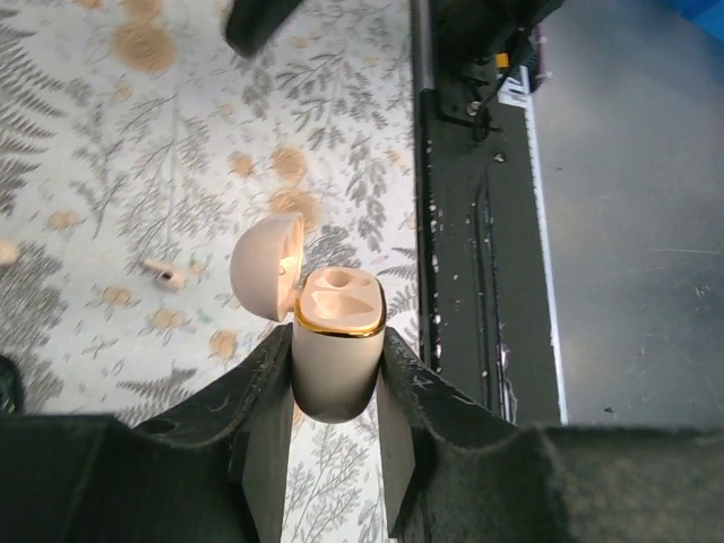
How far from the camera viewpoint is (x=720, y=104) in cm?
67.1

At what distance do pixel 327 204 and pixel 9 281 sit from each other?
0.743 feet

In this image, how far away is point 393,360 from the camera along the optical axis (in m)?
0.112

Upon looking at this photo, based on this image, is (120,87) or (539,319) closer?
(120,87)

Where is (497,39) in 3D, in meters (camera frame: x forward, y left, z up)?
(0.460, -0.126, 0.217)

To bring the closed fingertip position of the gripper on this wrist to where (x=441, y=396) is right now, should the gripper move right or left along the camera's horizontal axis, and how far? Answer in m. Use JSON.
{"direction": "right", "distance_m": 0.023}

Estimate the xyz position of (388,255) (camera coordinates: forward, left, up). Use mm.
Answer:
(406, -22, 13)

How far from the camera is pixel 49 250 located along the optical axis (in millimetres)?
306

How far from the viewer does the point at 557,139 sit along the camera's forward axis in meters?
0.522

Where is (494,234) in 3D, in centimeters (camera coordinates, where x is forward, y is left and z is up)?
(45.3, -12.2, 3.4)

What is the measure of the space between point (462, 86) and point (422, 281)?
20.2 cm

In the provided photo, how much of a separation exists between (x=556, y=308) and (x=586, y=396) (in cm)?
8.3

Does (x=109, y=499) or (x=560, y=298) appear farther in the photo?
(x=560, y=298)

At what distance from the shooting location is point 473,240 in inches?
17.51

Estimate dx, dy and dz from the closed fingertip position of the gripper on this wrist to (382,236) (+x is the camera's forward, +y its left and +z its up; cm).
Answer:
(26.0, -2.6, 4.9)

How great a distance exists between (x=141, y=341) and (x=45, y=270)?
0.246ft

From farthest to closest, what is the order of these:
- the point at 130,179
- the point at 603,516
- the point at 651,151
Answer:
the point at 651,151 → the point at 130,179 → the point at 603,516

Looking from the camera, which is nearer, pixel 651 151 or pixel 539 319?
pixel 539 319

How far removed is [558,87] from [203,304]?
45.1cm

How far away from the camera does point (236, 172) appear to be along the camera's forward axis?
0.372 m

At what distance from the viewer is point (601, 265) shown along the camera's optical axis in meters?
0.499

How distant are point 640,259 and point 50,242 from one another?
1.784 feet

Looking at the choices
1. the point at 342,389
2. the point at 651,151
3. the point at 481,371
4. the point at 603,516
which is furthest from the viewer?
the point at 651,151

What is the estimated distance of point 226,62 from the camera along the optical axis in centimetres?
39.4

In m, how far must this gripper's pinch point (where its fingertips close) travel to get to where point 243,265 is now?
0.046

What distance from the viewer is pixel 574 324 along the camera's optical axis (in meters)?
0.463

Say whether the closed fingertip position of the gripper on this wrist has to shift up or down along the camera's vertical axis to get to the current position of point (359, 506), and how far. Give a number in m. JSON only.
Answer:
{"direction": "down", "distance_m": 0.146}
